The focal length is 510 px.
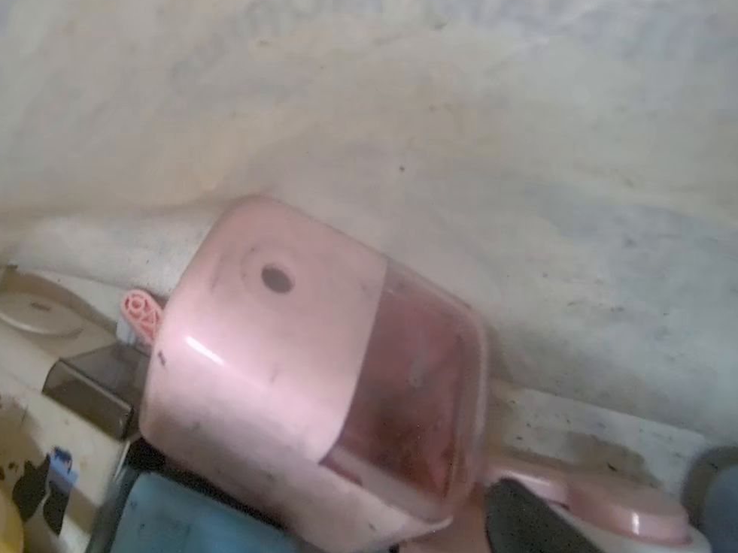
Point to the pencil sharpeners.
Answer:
(311, 389)

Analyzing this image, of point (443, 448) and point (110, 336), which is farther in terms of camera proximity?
point (110, 336)

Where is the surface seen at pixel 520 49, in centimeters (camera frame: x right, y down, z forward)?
(1.8, -2.7, 6.9)

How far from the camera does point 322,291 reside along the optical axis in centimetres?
12.5

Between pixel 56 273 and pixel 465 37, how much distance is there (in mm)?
173

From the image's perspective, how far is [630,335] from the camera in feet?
0.44

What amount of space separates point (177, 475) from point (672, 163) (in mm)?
140

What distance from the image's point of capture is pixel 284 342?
115 millimetres

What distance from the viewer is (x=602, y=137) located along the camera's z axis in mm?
83

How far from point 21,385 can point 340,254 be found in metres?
0.12

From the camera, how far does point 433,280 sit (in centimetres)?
14.4

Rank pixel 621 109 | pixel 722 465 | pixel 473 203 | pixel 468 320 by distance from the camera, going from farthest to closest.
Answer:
pixel 722 465
pixel 468 320
pixel 473 203
pixel 621 109

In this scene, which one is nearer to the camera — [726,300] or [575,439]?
[726,300]

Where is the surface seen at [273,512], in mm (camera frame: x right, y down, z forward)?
(-28, 61, 146)

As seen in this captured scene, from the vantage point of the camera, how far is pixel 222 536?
136mm

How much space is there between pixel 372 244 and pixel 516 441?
0.250 ft

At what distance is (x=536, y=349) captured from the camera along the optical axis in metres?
0.15

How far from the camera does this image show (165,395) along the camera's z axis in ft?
0.39
